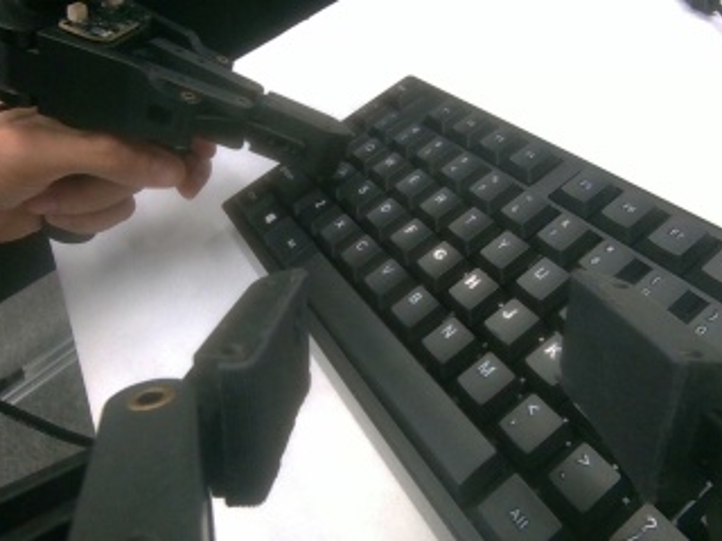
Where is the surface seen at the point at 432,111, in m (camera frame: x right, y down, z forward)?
(0.035, -0.078, 0.239)

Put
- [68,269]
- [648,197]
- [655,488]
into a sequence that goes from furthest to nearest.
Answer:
[68,269], [648,197], [655,488]

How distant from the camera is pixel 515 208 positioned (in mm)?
184

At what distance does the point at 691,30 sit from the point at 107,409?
1.048ft

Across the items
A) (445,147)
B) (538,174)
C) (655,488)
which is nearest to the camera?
(655,488)

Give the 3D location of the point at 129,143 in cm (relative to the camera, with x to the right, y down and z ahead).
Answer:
(-9.4, -5.2, 20.6)

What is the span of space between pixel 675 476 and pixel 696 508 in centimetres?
5.8

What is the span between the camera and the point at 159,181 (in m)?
0.220

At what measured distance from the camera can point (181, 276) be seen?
0.257 metres

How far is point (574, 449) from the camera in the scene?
0.419 ft

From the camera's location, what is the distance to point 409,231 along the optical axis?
195 mm

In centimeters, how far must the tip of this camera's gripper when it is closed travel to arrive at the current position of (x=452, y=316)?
6.1

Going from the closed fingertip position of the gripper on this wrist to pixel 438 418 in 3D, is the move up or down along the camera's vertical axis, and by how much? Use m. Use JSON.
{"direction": "down", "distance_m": 0.038}

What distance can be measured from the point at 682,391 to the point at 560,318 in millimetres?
89

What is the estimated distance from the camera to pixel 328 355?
0.180 m

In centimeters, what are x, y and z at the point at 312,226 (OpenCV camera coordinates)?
(-2.1, -2.0, 22.1)

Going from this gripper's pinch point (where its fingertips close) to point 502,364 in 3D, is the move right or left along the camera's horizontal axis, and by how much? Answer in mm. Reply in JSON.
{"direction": "right", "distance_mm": 27}

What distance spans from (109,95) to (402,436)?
0.521ft

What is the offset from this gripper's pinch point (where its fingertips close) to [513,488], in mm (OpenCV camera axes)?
(24, 51, 15)

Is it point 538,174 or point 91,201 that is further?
point 91,201

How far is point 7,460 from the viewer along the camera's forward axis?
1077mm

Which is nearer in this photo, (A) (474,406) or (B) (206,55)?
(A) (474,406)

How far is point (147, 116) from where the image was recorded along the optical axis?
0.188m

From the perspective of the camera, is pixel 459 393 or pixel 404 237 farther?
pixel 404 237

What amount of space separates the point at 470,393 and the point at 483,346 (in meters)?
0.018

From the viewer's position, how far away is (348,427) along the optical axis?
17.6cm

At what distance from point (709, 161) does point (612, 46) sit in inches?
4.18
